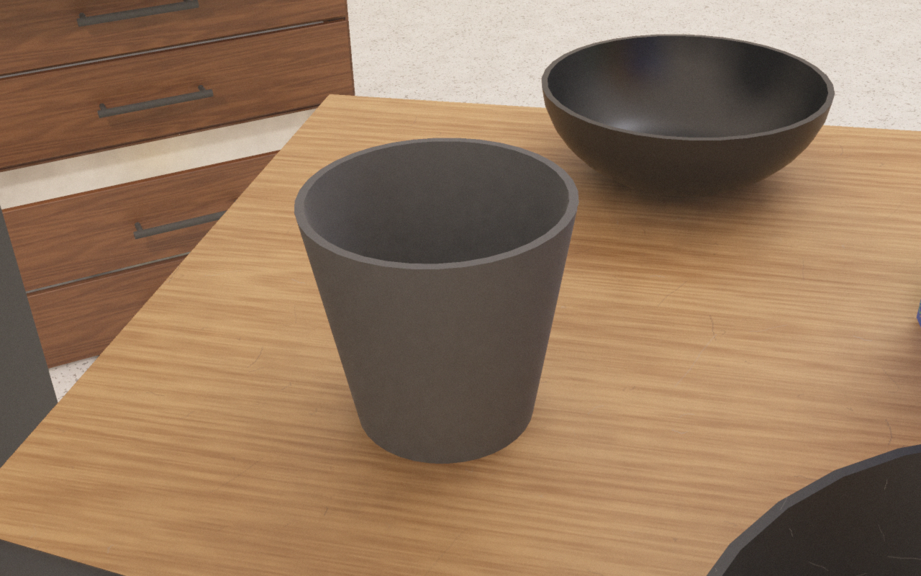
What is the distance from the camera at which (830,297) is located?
429mm

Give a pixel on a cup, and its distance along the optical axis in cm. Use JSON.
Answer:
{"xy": [446, 323], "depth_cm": 30.9}

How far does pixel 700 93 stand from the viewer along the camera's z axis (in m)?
0.566

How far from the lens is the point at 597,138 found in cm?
47.2

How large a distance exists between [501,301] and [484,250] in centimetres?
7.3

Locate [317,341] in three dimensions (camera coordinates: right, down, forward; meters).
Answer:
(-0.056, 0.021, 0.413)

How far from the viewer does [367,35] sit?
2.740 metres

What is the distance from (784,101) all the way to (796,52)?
2.165 metres

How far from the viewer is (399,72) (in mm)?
2507

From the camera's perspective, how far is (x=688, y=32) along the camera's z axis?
2.693 m

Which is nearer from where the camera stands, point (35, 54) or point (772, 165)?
point (772, 165)

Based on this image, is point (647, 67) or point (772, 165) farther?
point (647, 67)

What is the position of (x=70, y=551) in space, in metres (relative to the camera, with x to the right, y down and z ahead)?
(-0.119, 0.080, 0.322)

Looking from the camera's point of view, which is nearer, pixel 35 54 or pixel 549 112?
pixel 549 112

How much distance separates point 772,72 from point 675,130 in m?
0.057

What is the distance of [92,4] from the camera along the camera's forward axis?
4.702ft

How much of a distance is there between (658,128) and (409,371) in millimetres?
290

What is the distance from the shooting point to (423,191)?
375 millimetres
